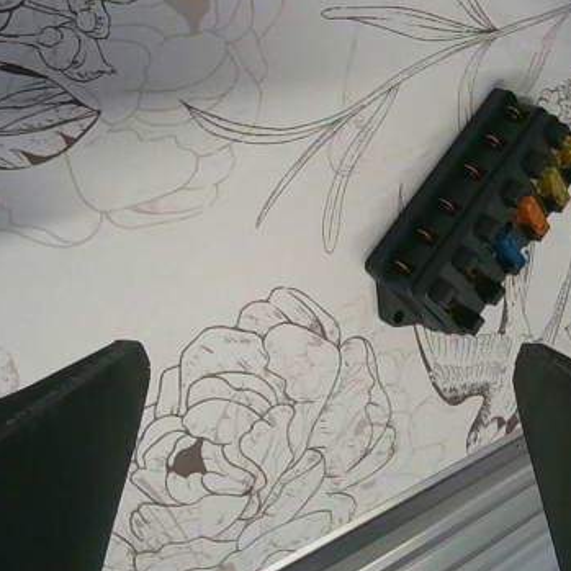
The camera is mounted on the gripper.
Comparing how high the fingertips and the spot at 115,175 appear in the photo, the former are lower.
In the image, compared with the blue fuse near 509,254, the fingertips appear lower.
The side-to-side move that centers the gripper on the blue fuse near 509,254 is 7.4 cm to the right.
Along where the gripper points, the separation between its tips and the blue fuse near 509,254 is 8.3 cm.
